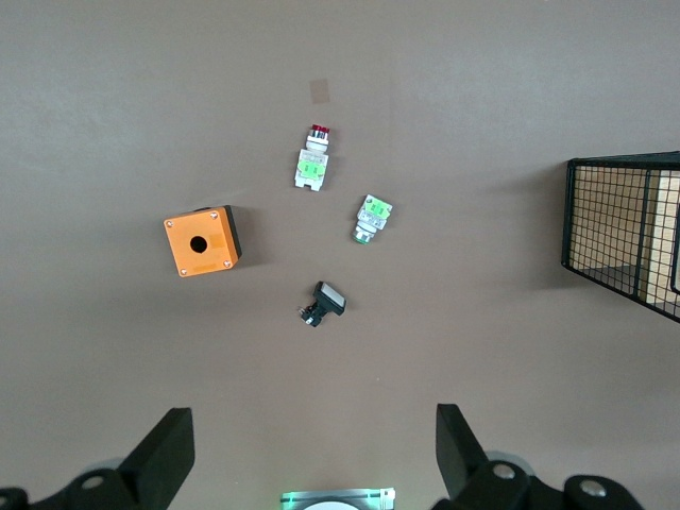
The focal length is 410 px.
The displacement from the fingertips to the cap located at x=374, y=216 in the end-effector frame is five centimetres right, nine centimetres up and forty centimetres forward.
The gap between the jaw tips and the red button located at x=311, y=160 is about forty-two centimetres.
